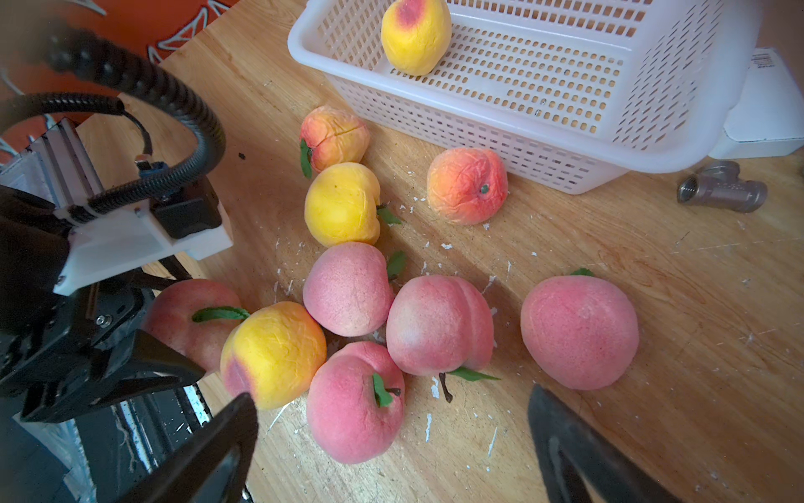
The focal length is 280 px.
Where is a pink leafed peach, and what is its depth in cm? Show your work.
Pixel: (354, 400)
Edge pixels: (307, 402), (403, 402)
Size in the image = 403 - 307 = 96 px
Physical size ≈ 6.8 cm
Depth = focal length * physical size / size in the image = 280 * 6.8 / 96 = 19.8 cm
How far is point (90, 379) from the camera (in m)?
0.18
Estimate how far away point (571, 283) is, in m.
0.20
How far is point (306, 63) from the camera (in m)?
0.26
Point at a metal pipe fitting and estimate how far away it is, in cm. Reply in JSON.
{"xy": [722, 192], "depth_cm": 23.8}
